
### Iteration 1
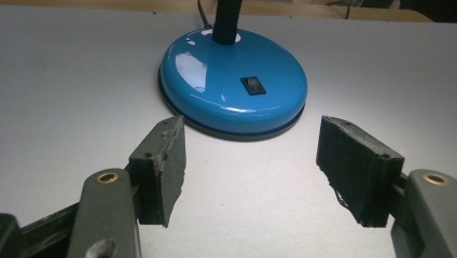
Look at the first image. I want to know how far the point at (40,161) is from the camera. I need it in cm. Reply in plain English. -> Maybe 15 centimetres.

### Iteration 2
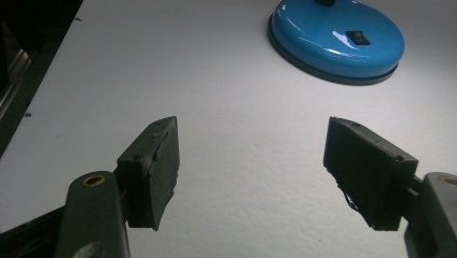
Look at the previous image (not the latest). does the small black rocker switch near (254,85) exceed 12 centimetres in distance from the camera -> Yes
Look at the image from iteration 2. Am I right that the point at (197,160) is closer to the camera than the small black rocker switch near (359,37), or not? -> Yes
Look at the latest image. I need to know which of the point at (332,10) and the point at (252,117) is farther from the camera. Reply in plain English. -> I'd go with the point at (332,10).
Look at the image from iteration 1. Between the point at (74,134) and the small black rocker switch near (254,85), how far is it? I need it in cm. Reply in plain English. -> 14 centimetres
